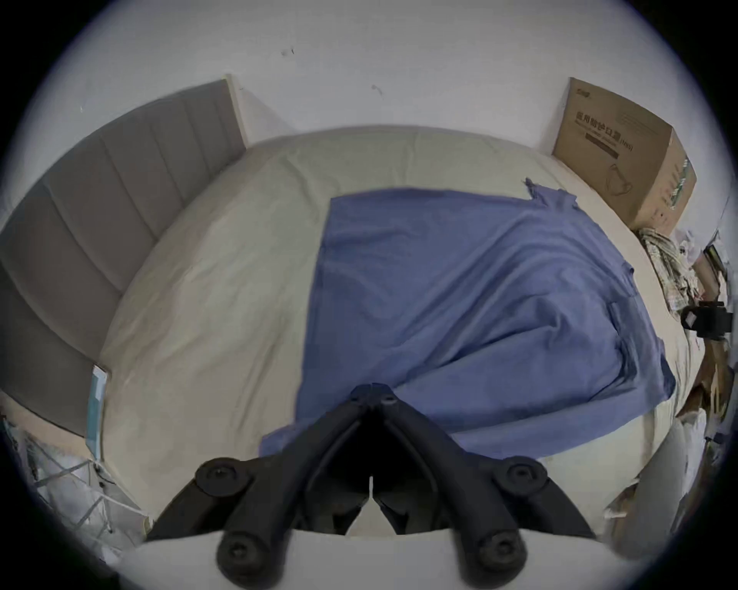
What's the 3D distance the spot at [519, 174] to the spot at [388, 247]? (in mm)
502
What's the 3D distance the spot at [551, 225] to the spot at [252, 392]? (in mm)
522
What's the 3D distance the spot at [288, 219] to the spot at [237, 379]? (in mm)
244
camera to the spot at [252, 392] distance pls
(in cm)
16.6
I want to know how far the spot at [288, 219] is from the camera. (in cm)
31.4
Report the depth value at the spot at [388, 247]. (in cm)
26.4
